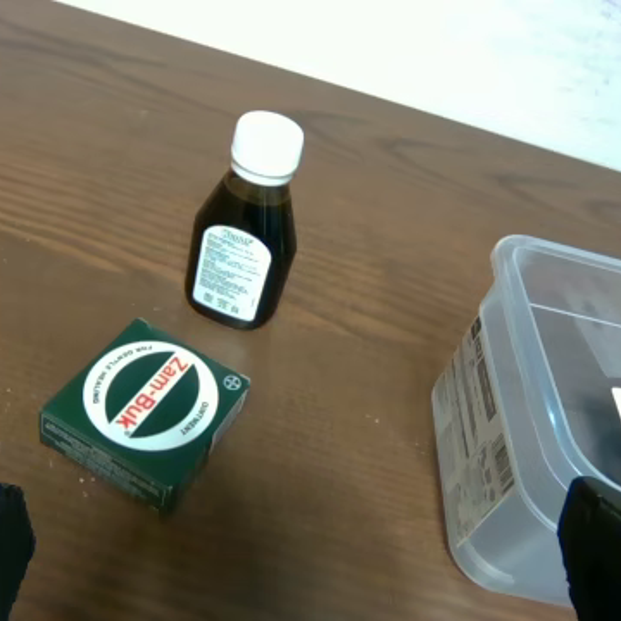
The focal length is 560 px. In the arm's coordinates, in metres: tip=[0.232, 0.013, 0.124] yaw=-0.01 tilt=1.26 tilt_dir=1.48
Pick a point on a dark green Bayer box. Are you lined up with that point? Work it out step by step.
Dark green Bayer box: at (137, 416)
Spot straight below the gripper: below the picture
Error right in the picture ~ -0.032 m
Error up in the picture ~ 0.089 m
Picture right, in the arm's axes = (cos(yaw), sin(yaw)) = (cos(-0.01), sin(-0.01)) = (1.000, -0.010)
Picture up, in the arm's axes = (-sin(yaw), cos(yaw)) = (0.010, 1.000)
Move = error right * picture right + error up * picture up = -0.032 * (1.000, -0.010) + 0.089 * (0.010, 1.000) = (-0.031, 0.089) m
Target = tip + move = (0.232, 0.013) + (-0.031, 0.089) = (0.201, 0.102) m
Distance to move = sqrt((-0.031)**2 + 0.089**2) = 0.094 m
Lined up (within 0.02 m)? 0.094 >= 0.02, so no
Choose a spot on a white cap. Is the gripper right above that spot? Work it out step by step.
White cap: at (268, 140)
Spot straight below the gripper: below the picture
Error right in the picture ~ 0.000 m
Error up in the picture ~ 0.179 m
Picture right, in the arm's axes = (cos(yaw), sin(yaw)) = (cos(-0.01), sin(-0.01)) = (1.000, -0.010)
Picture up, in the arm's axes = (-sin(yaw), cos(yaw)) = (0.010, 1.000)
Move = error right * picture right + error up * picture up = 0.000 * (1.000, -0.010) + 0.179 * (0.010, 1.000) = (0.002, 0.179) m
Target = tip + move = (0.232, 0.013) + (0.002, 0.179) = (0.234, 0.192) m
Distance to move = sqrt(0.002**2 + 0.179**2) = 0.179 m
Lined up (within 0.02 m)? 0.179 >= 0.02, so no
